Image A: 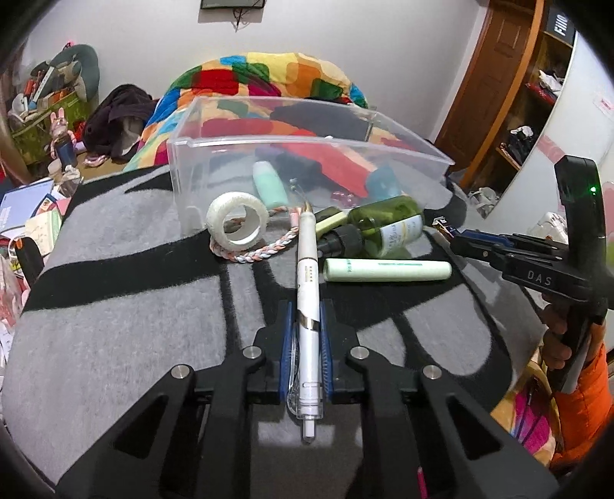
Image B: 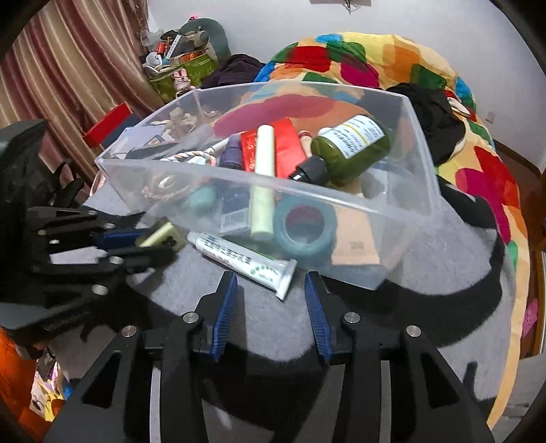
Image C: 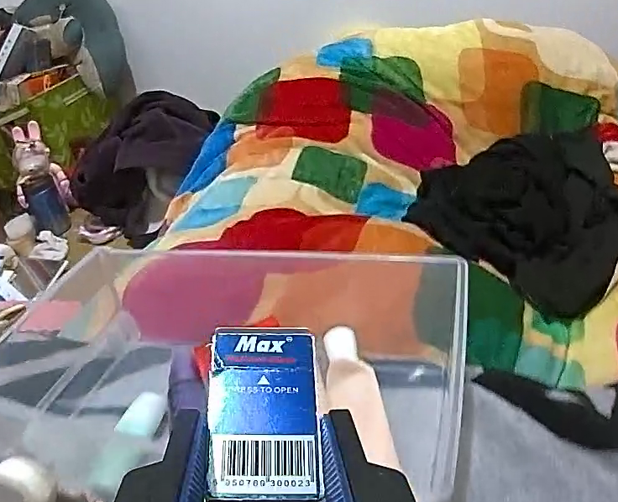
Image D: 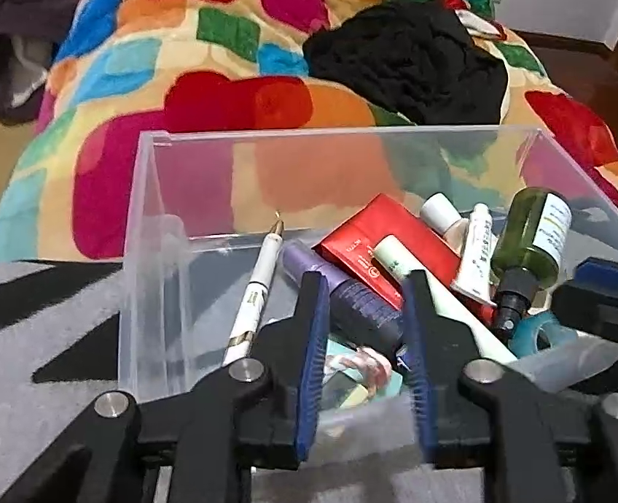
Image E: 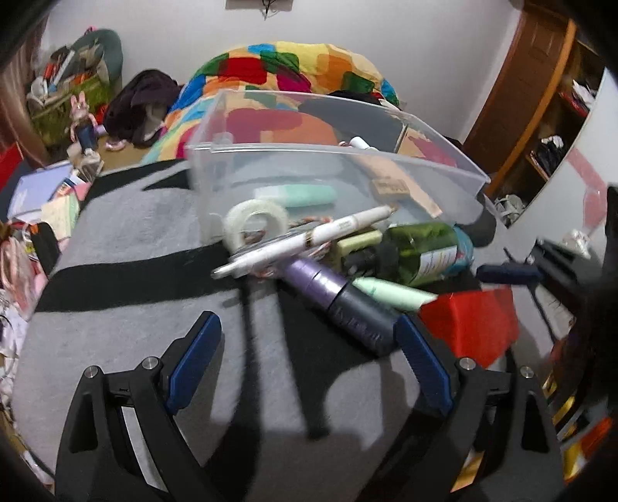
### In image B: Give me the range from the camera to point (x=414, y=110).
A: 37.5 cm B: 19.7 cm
A

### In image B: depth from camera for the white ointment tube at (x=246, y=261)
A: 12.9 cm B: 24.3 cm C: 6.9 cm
A

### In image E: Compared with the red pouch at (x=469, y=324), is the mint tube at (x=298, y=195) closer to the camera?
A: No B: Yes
A

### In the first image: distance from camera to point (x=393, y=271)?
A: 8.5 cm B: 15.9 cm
B

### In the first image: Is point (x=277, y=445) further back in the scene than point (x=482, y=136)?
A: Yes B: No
B

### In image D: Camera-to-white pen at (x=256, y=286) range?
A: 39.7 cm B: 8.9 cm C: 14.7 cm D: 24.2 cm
D

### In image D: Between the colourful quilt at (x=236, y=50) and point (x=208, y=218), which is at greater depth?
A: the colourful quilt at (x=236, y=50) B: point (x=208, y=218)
A

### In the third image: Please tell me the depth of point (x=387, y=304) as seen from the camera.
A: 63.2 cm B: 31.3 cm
B

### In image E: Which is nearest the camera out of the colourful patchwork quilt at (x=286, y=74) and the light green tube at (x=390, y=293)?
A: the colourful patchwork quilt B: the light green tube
B

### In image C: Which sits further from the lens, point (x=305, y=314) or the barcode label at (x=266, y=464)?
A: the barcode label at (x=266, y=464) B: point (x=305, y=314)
B

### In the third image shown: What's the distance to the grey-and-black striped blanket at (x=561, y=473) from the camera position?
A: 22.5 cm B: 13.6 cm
A

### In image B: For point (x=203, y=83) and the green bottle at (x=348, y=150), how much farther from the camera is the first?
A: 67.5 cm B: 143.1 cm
A

